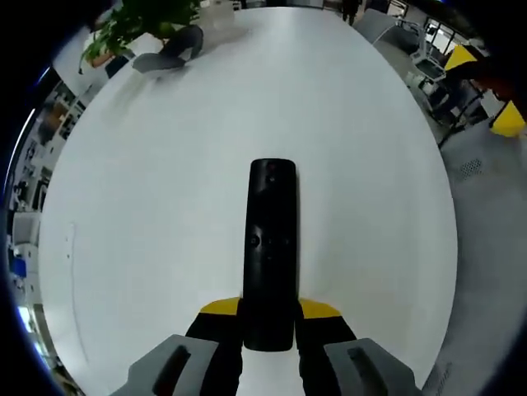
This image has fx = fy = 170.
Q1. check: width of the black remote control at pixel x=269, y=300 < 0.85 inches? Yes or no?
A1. no

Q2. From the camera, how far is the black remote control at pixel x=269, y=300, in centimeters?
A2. about 10.4 centimeters

